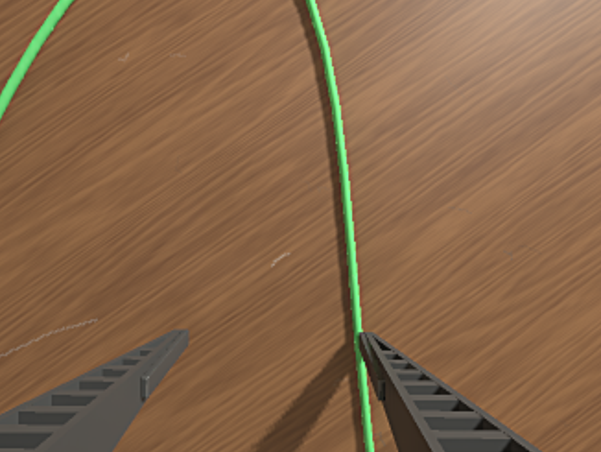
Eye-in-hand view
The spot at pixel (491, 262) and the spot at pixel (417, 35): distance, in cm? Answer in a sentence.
The actual distance between the spot at pixel (491, 262) and the spot at pixel (417, 35) is close to 9.1cm.
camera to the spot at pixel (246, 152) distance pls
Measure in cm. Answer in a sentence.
The range from the camera to the spot at pixel (246, 152) is 12.7cm.
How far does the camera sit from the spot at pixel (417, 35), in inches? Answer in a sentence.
The z-distance from the camera to the spot at pixel (417, 35) is 4.9in.
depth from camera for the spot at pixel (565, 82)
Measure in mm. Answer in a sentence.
The range from the camera to the spot at pixel (565, 82) is 128mm.
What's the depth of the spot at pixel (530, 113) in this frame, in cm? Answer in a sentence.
Along the camera's viewing axis, the spot at pixel (530, 113) is 12.9cm out.
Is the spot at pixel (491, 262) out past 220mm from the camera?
No.
